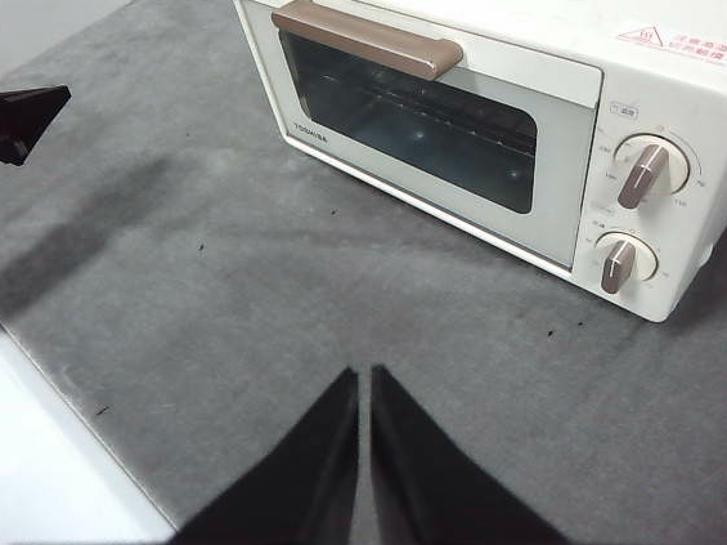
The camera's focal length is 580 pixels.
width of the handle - 2 centimeters.
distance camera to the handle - 32 centimeters.
